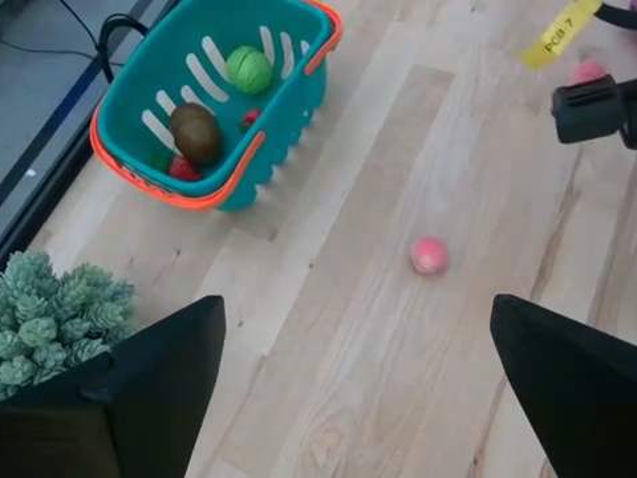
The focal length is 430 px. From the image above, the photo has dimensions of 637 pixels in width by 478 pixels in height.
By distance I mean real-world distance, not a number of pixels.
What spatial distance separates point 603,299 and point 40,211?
561 millimetres

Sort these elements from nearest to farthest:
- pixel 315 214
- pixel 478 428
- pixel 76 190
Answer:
pixel 478 428 → pixel 315 214 → pixel 76 190

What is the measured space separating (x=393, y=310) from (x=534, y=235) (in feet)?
0.472

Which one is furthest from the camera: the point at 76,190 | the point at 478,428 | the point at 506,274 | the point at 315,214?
the point at 76,190

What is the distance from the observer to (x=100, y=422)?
5.8 cm

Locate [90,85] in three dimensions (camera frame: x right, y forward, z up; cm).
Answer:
(-91.0, 172.1, 61.3)

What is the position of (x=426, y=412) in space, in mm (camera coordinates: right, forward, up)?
(89, 348, -142)

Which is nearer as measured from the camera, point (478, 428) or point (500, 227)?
point (478, 428)

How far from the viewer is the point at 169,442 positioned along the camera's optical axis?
3.05 inches

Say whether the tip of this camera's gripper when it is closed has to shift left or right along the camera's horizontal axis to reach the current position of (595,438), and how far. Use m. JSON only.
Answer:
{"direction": "right", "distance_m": 0.036}

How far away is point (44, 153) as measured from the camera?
1.636 m

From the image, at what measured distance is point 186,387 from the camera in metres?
0.084

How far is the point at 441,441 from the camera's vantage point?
1.113 feet

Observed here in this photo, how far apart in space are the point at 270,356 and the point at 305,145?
0.219 metres

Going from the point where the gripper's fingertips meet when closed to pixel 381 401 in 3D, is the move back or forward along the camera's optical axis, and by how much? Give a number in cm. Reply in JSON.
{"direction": "forward", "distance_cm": 24.8}

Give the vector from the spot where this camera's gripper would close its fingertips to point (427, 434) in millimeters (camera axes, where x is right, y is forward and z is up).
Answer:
(77, 234, -138)

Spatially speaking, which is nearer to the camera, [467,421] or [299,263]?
[467,421]

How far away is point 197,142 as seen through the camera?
0.428m

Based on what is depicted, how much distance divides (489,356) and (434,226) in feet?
0.407

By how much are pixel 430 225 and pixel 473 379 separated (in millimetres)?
141

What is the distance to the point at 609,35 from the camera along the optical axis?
445 millimetres

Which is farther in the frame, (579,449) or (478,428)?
(478,428)

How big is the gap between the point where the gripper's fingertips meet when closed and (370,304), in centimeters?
28.2

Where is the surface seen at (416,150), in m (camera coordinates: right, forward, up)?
(0.098, 0.433, 0.089)

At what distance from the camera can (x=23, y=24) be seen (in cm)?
189.5

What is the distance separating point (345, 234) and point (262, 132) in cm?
12.6

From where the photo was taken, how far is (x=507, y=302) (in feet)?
0.330
